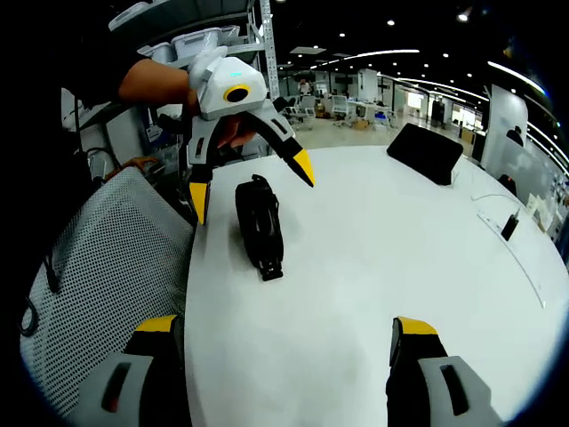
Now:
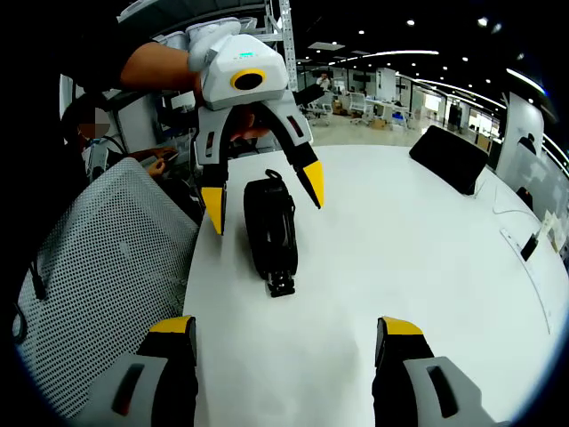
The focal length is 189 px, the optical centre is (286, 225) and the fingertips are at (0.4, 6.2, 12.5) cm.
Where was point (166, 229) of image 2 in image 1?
[166, 233]
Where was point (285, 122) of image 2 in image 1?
[270, 123]
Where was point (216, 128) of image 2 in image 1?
[205, 135]
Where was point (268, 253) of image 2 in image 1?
[257, 241]
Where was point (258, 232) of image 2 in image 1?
[248, 223]
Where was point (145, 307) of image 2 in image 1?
[149, 303]
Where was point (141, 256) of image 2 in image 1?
[144, 257]
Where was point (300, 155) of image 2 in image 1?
[287, 147]
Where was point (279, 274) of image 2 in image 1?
[269, 261]
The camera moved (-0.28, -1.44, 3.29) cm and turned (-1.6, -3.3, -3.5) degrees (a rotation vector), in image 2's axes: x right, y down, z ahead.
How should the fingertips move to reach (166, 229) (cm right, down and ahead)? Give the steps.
Match in image 1: (166, 233)
Lens distortion: too large to triangulate
Depth by eye ≈ 22.5 cm
Right of the camera ≈ -16.7 cm
Down from the camera ≈ 0.6 cm
From the fingertips = (right, down, depth) - fingertips = (-16.7, 0.6, 22.5) - (0.4, 6.2, 12.5) = (-17.1, -5.6, 10.0) cm
Between the fingers? no
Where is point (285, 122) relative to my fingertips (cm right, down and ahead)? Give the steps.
Match in image 1: (270, 123)
Lens distortion: too large to triangulate
Depth by eye ≈ 17.1 cm
Right of the camera ≈ 0.0 cm
Down from the camera ≈ -10.5 cm
From the fingertips = (right, down, depth) - fingertips = (0.0, -10.5, 17.1) - (0.4, 6.2, 12.5) = (-0.4, -16.7, 4.6) cm
Between the fingers? no
